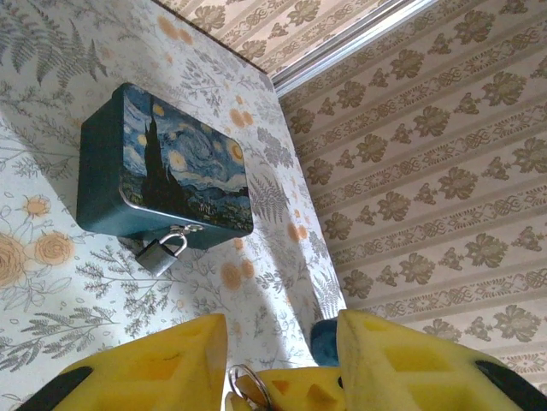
What's the front-to-back distance from the blue painted tin at (163, 167) to point (113, 86), relative to the camera? I need it in cm. Just the number.
=> 8.3
Tell me the distance from the viewpoint to point (449, 324). I need it in cm. Just the number.
=> 67.0
What's the camera's distance to point (238, 222)? I need it in cm. Just the number.
=> 37.9
Kindly provide the distance between the blue painted tin at (163, 167) and the padlock at (160, 252). I need it in cm. Just the number.
=> 8.7
Depth check: which is nearer the camera, point (403, 61) or the padlock at (160, 252)?
=> padlock at (160, 252)
Work out how far point (162, 50) is from the camera's viewpoint. I need it in cm. Just the number.
=> 50.3
What's nearer the camera in this picture, point (182, 91) or point (55, 327)?
=> point (55, 327)
